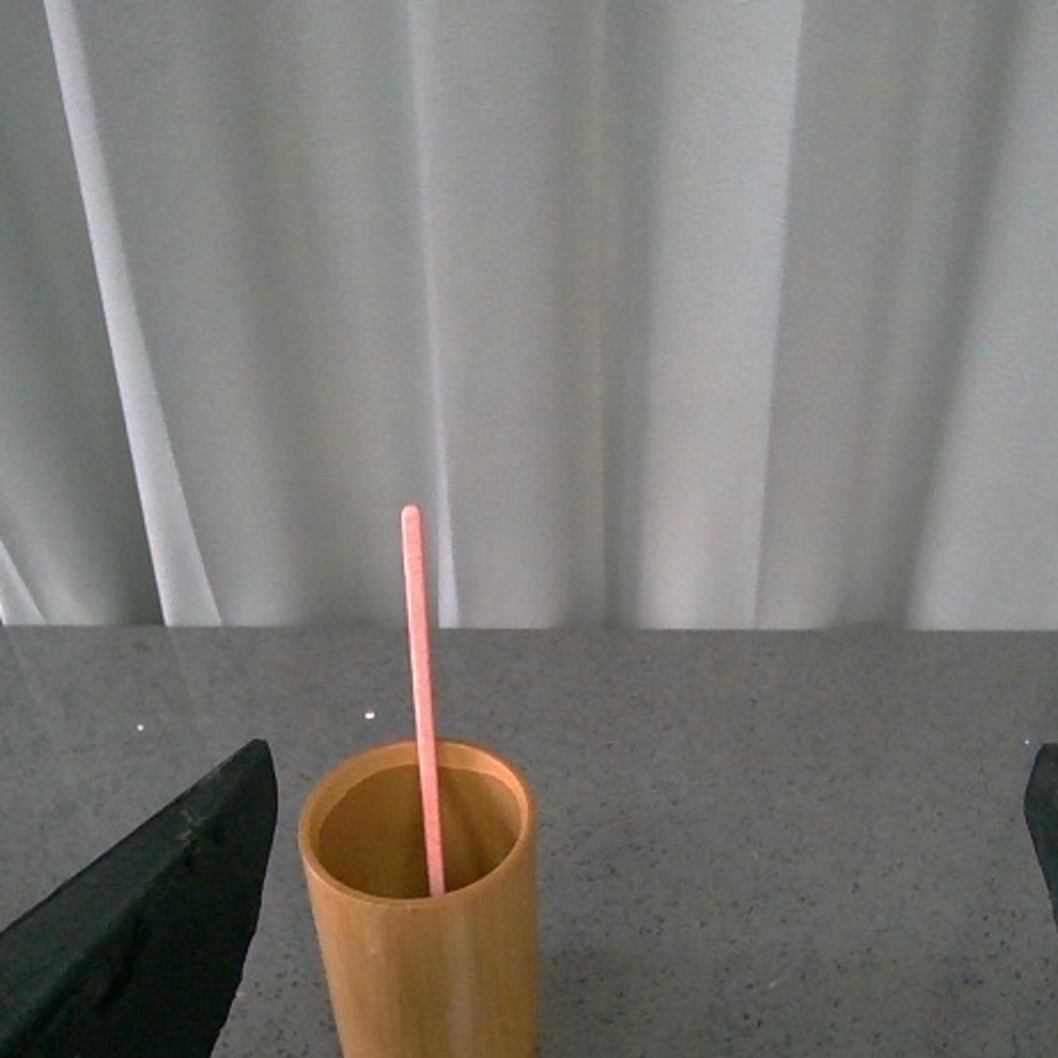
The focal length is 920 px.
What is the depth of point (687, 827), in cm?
48.2
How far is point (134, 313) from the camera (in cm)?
52.4
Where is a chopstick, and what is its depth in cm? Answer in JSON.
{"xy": [423, 691], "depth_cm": 34.3}
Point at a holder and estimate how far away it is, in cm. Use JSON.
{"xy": [423, 942], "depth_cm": 28.9}
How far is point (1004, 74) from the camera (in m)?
0.481
